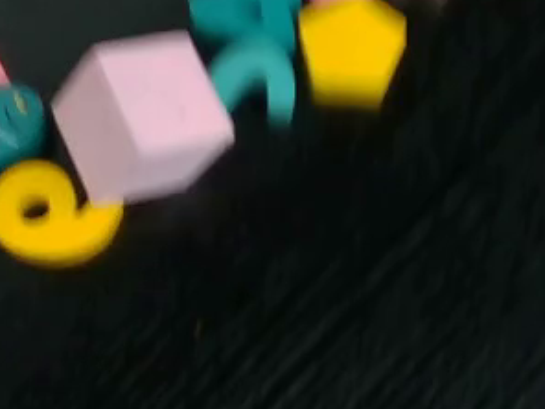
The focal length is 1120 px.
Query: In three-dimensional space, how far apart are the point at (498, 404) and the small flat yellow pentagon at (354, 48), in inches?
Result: 4.6
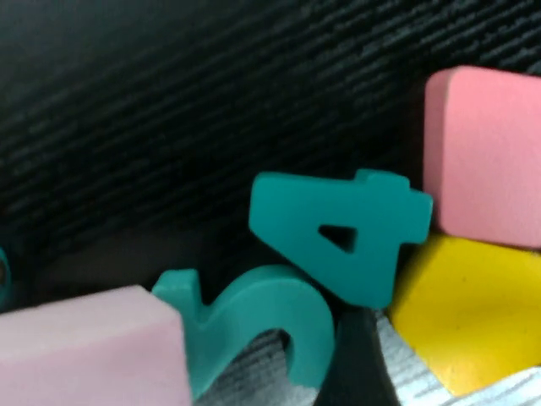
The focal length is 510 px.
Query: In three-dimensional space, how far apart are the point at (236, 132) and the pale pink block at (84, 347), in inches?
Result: 2.0
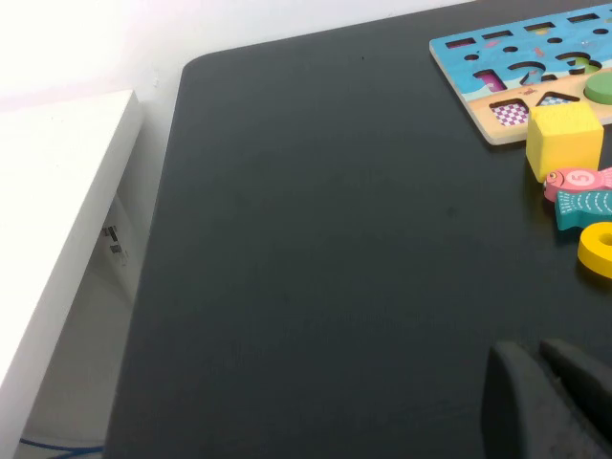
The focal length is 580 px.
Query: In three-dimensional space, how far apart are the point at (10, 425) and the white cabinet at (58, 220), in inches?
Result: 6.9
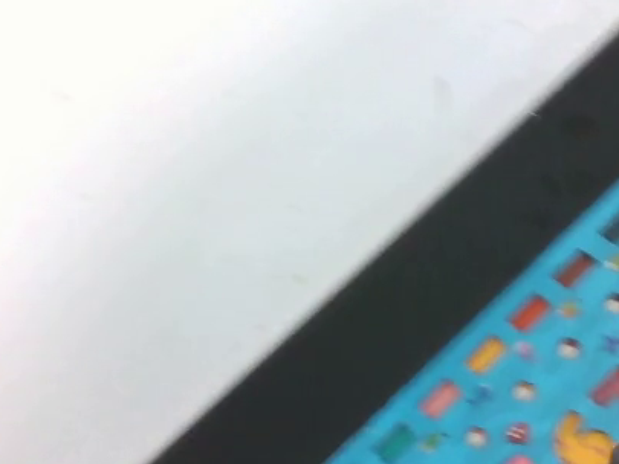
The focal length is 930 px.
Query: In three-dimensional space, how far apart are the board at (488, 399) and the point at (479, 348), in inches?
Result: 1.3
